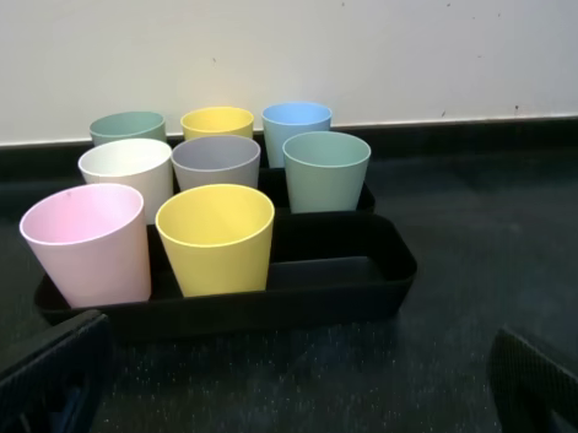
Which image half, right or left, should the arm drop a lid in so it shares a side with the white cup at (129, 161)?

left

Which edge of the photo, left or right, is the pink cup at (82, 227) nearer to?

left

If the photo is rotated 180 degrees, on which side of the pink cup at (82, 227) does the yellow cup at (212, 221) appear, right or left?

left

If this photo were printed as a transparency, would the white cup at (129, 161) appear on the right or left when viewed face-down?

right

